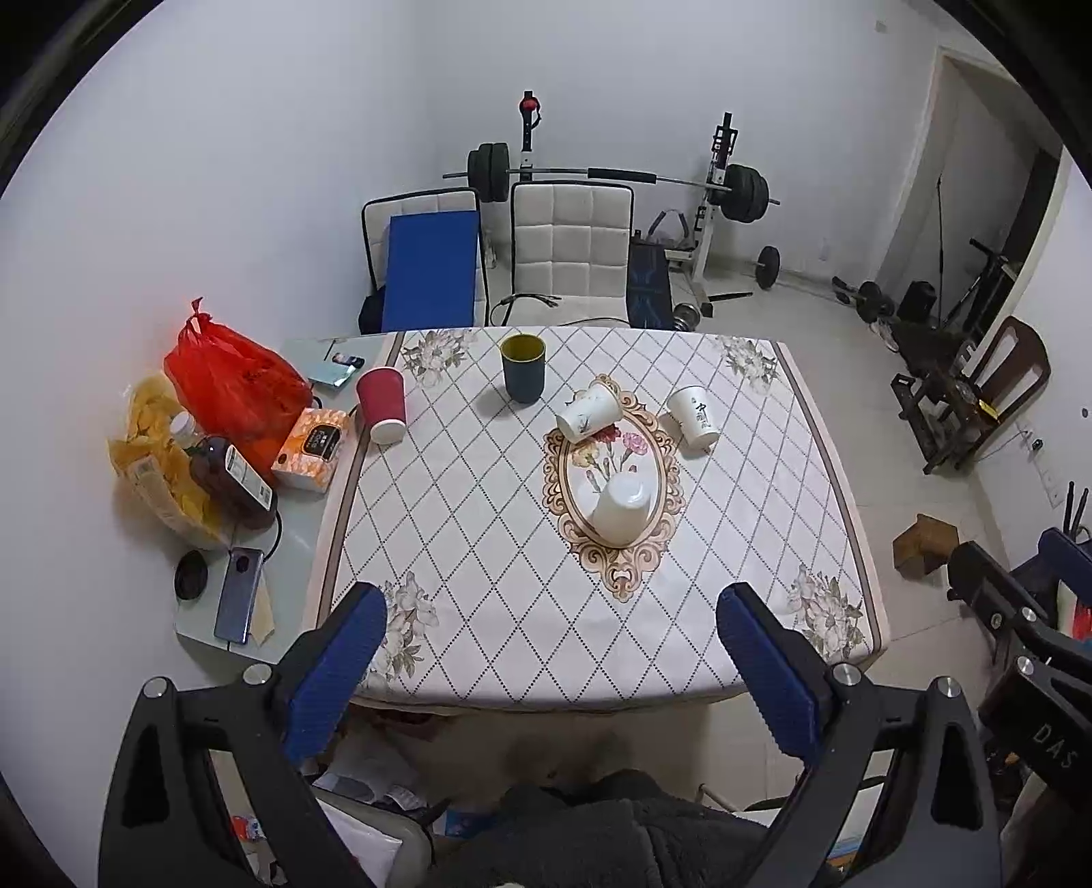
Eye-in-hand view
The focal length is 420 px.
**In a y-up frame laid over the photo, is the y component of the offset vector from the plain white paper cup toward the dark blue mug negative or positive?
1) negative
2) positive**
2

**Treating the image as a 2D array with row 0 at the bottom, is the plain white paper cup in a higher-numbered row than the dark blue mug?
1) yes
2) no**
2

